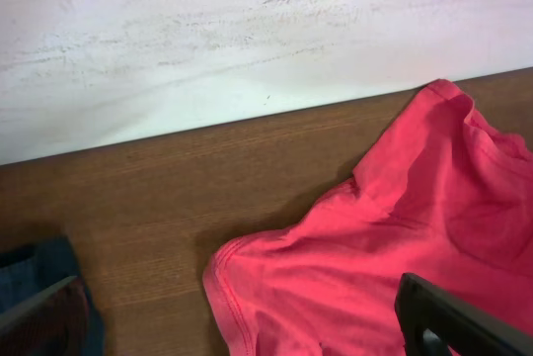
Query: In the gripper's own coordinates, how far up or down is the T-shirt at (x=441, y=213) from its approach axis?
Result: Down 83 mm.
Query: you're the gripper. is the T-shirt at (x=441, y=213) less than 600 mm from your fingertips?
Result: Yep.
